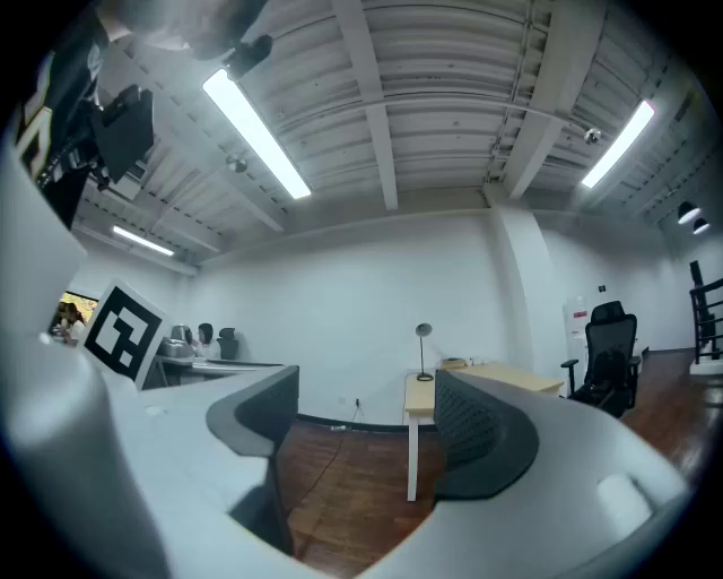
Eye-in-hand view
point x=278, y=266 vs the desk lamp at x=424, y=334 depth delta	1.12 m.
the table at x=512, y=376 distance from lens	0.93 m.
lens-to-point x=502, y=322 distance	1.55 m.
depth to point x=511, y=373	0.98 m.
which farther point x=303, y=299 vs point x=224, y=310	Point x=224, y=310.
point x=329, y=334 z distance from camera	2.02 m.
